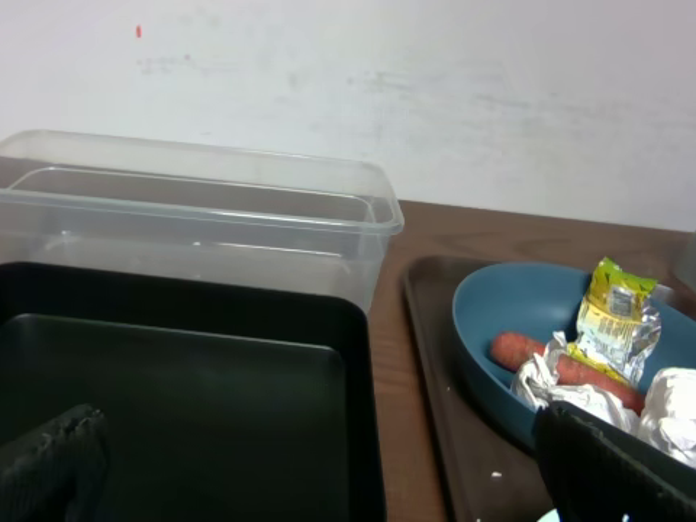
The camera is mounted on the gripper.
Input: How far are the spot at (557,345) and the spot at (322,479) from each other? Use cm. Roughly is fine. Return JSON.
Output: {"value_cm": 16}
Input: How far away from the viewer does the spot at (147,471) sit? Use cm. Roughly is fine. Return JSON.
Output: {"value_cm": 25}
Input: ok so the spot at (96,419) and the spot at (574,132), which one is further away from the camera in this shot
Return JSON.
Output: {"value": "spot at (574,132)"}
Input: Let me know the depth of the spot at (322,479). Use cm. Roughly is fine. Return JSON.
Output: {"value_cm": 26}
